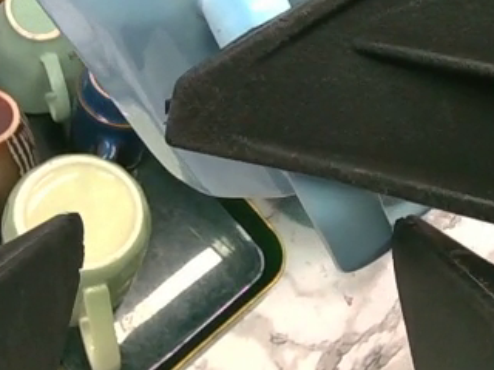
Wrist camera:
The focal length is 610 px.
If the gripper's shell got scuffed by the handle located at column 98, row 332, which side, right or left in the camera's view, would the scuff most likely be on?
Answer:
left
If a marble started at the pale green mug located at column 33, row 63 and rolled straight toward the left edge of the photo, would it cross the photo's centre line?
Answer:
no
After a left-right mirror of this image, would the handle sit in the left or right half?
Answer:
right
When handing tools across in bottom-to-top image order, which of the pale green mug or the handle passes over last?
Answer:
the pale green mug
If a vertical line through the gripper splits the frame and I delete the piece lacking the pale green mug, is it the left or right piece that gets deleted?
Answer:
right
